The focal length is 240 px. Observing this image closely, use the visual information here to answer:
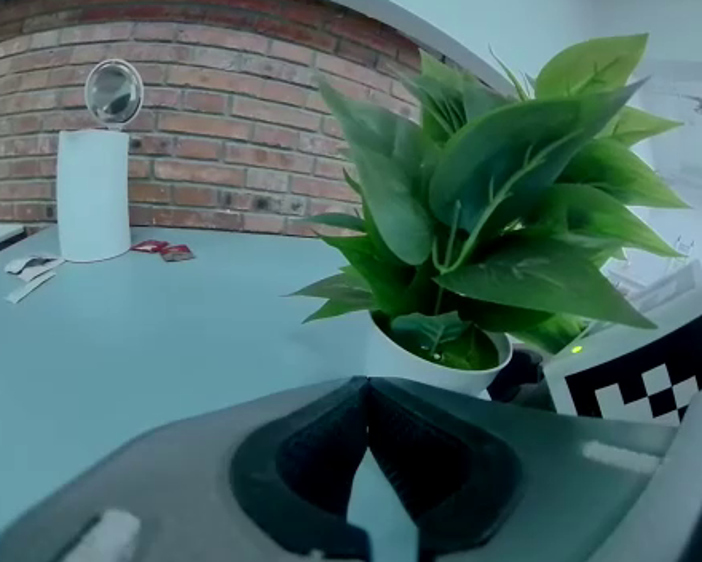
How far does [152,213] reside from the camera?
1.612 ft

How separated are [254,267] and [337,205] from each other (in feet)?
1.145

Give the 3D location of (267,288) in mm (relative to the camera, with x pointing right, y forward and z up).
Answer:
(-126, 353, -12)

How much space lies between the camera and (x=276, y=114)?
0.508 m

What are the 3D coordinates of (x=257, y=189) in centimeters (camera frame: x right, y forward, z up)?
(-24.1, 57.1, 23.3)

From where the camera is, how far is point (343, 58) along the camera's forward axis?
493mm

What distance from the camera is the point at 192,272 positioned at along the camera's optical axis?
34.9 centimetres

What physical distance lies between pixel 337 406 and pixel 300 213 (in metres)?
0.617

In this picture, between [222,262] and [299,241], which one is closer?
[222,262]

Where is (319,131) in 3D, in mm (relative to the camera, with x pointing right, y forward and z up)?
(-85, 565, 392)

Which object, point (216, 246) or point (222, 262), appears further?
point (216, 246)

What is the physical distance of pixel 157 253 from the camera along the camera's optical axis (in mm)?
381

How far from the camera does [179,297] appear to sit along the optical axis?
278mm

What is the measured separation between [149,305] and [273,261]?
241 mm

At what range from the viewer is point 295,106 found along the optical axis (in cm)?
51.5

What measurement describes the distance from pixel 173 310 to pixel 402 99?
2.511 feet

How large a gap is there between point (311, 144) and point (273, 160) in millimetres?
109

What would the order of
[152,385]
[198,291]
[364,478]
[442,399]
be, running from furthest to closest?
[198,291] > [152,385] > [364,478] > [442,399]

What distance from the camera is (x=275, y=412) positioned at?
0.076m

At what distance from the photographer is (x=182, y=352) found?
202mm

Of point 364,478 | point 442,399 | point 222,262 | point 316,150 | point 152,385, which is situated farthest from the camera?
point 316,150

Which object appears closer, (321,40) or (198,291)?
(198,291)

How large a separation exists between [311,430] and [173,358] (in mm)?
194
